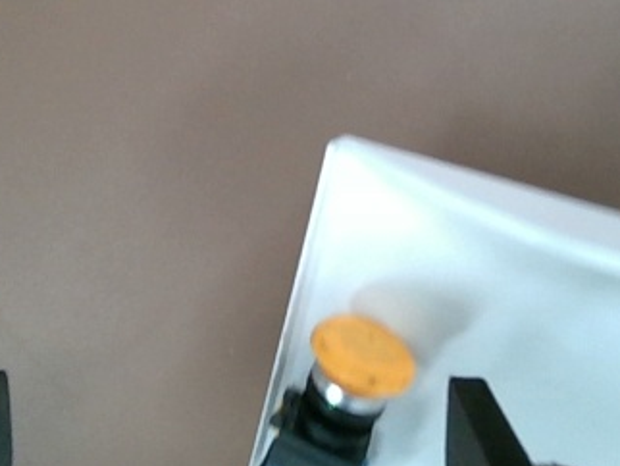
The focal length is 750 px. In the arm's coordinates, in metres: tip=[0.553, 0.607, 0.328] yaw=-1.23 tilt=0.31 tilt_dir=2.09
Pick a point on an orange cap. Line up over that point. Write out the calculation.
Orange cap: pixel (362, 357)
Going straight down, the gripper lands at: (346, 233)
Error right in the picture ≈ 0.011 m
Error up in the picture ≈ -0.038 m
Picture right, in the arm's axes = (cos(yaw), sin(yaw)) = (cos(-1.23), sin(-1.23)) = (0.334, -0.942)
Picture up, in the arm's axes = (-sin(yaw), cos(yaw)) = (0.942, 0.334)
Move = error right * picture right + error up * picture up = 0.011 * (0.334, -0.942) + (-0.038) * (0.942, 0.334) = (-0.032, -0.023) m
Goal = tip + move = (0.553, 0.607) + (-0.032, -0.023) = (0.521, 0.584) m
Distance to move = sqrt((-0.032)^2 + (-0.023)^2) = 0.039 m
Lined up already (within 0.02 m)? 0.039 >= 0.02, so no
